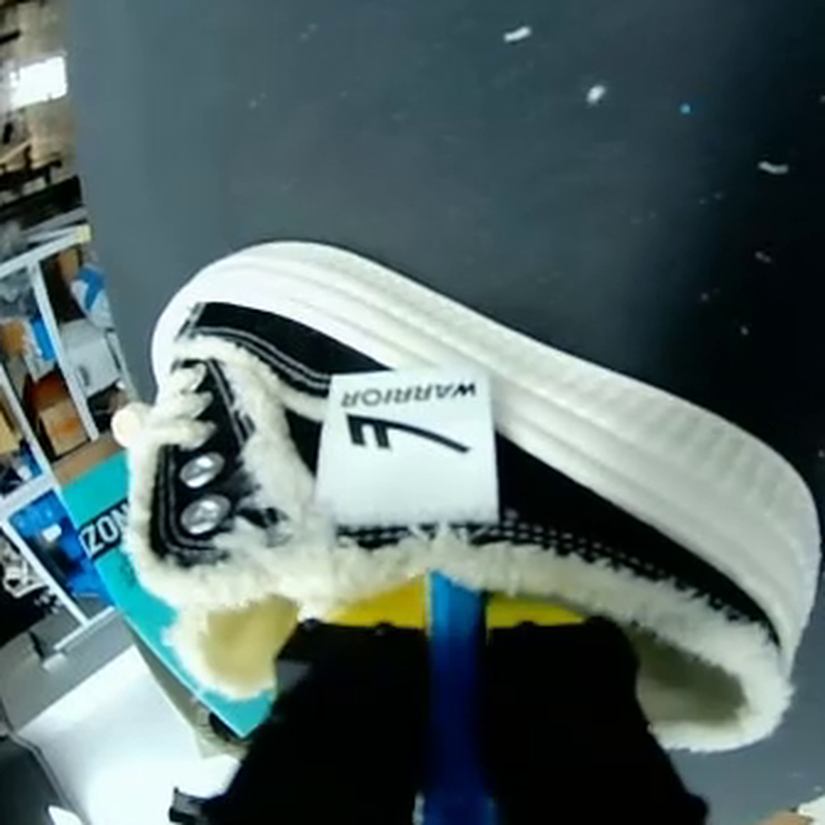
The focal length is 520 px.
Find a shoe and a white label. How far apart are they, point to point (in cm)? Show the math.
Shoe: at (651, 516), depth ≈ 8.9 cm
White label: at (406, 455), depth ≈ 10.2 cm
Gap in the image plane ≈ 4.8 cm
Depth gap = 10.2 − 8.9 = 1.3 cm
Distance = √(gap in the image plane² + depth gap²) = √(4.8² + 1.3²) = 5.0 cm
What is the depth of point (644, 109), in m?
0.090
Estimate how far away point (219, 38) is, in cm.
16.4
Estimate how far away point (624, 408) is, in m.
0.106
